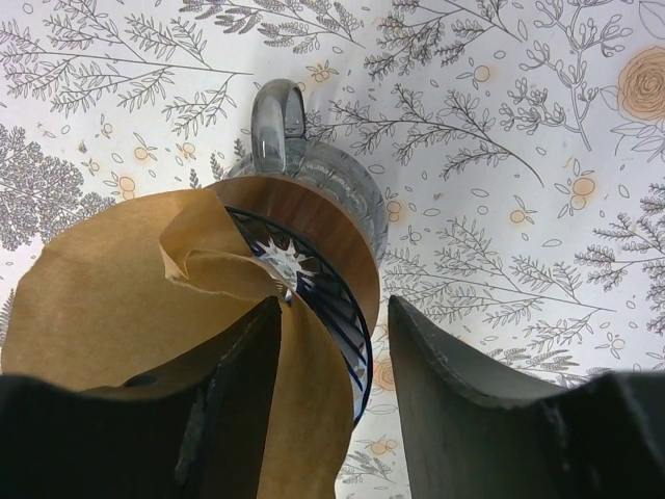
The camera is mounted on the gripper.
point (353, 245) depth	0.16 m
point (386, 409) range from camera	0.31 m
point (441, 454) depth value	0.07 m
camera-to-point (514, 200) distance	0.26 m
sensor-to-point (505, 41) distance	0.23 m
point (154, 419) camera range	0.05 m
